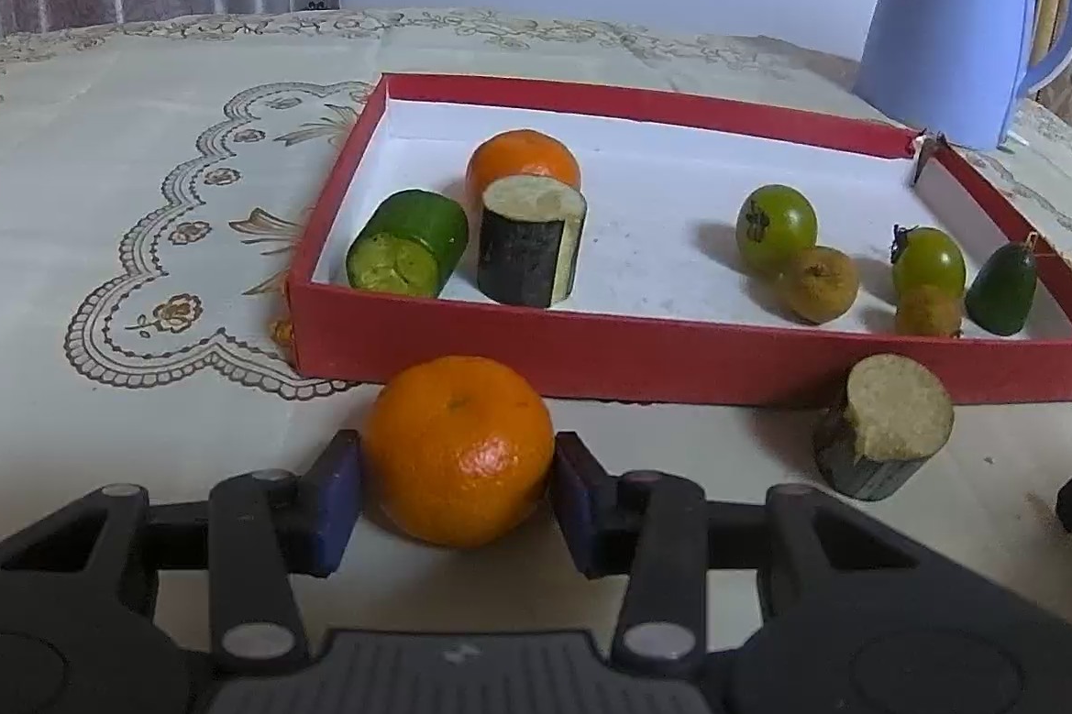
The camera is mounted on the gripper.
Input: Give me the width of the orange, please.
Output: approx. 3.9 centimetres
Input: Which sits in front relative to the camera, the dark green fruit or the orange?
Output: the orange
Input: Find the distance between the red tray and the camera.
Output: approx. 18.1 centimetres
